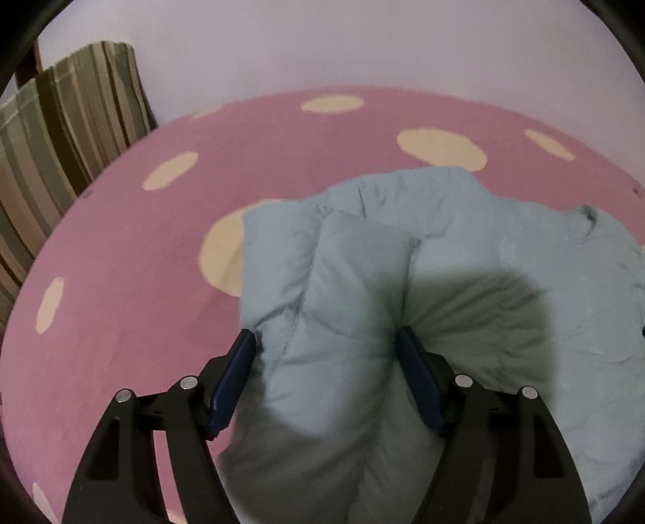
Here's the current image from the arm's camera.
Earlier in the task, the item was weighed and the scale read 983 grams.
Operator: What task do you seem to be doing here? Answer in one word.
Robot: Folding
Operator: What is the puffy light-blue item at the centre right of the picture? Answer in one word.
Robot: Jacket
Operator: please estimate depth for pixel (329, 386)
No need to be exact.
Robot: 96 millimeters
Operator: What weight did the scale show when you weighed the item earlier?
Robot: The scale showed 983 grams.
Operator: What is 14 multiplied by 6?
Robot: 14 multiplied by 6 is 84.
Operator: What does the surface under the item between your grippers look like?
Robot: It is a rounded pink surface with cream-coloured spots.
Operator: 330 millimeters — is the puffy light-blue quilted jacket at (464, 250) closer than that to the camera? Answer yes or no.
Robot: yes
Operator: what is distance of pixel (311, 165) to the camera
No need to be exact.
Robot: 237 millimeters
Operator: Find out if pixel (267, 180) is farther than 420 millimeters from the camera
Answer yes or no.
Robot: no
